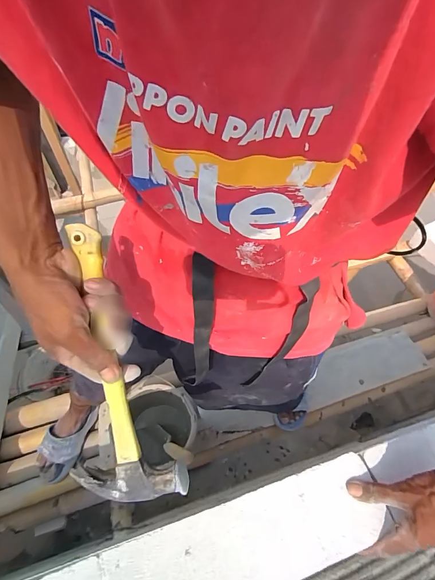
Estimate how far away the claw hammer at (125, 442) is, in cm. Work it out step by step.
Opposite edges: (98, 231), (105, 498)
Actual span across the line of sight: about 27.0 cm
Apparent span = sqrt((105 - 98)^2 + (498 - 231)^2) = 267 px
Focal length: about 320 px
Depth = focal length * actual span / apparent span = 320 * 27.0 / 267 = 32.4 cm
